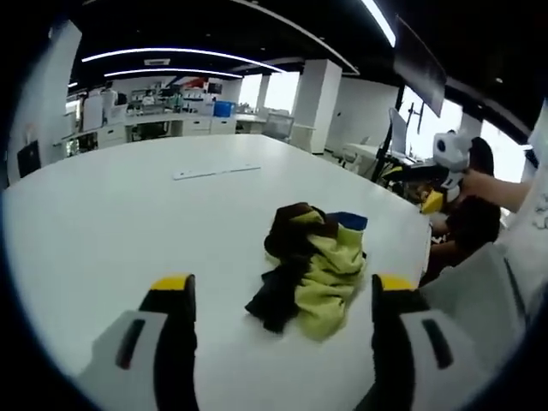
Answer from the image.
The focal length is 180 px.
> Estimate depth: pixel 322,238.
The photo places pixel 322,238 at a depth of 23.1 centimetres.
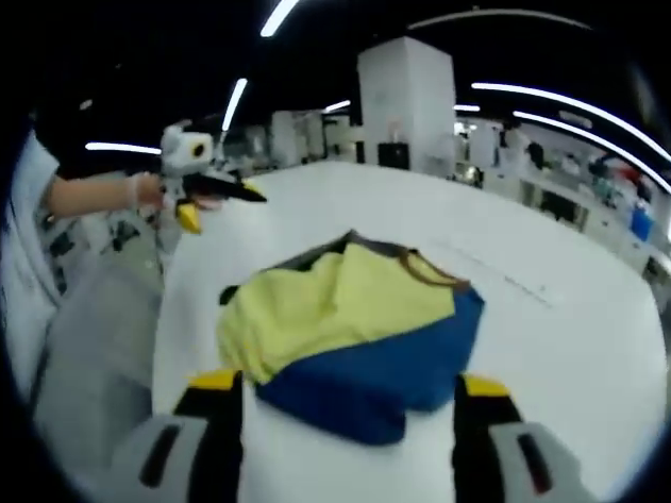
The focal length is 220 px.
> Estimate depth: pixel 469,236.
The photo places pixel 469,236 at a depth of 45.0 centimetres.
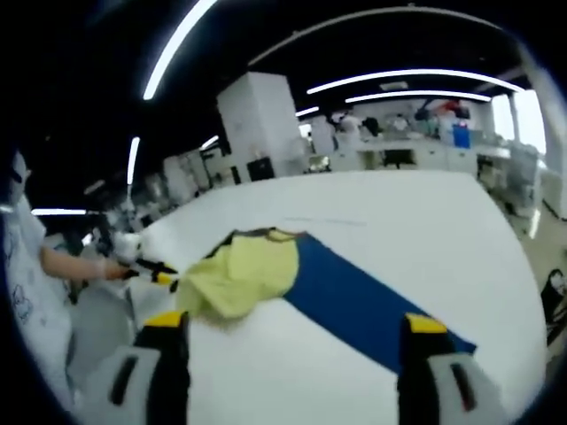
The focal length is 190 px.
> Estimate depth: pixel 193,290.
The photo places pixel 193,290 at a depth of 30.7 centimetres.
